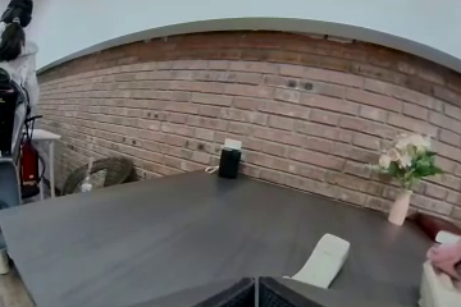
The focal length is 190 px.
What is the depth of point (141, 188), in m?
0.472
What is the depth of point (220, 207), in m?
0.470
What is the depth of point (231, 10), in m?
0.664
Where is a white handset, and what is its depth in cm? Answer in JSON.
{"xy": [323, 262], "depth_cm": 27.0}
